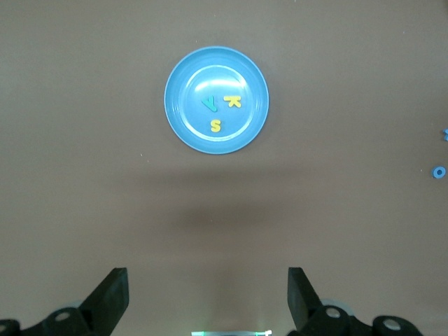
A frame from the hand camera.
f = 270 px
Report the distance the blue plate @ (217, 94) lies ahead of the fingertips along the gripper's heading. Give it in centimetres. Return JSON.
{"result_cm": 37.7}
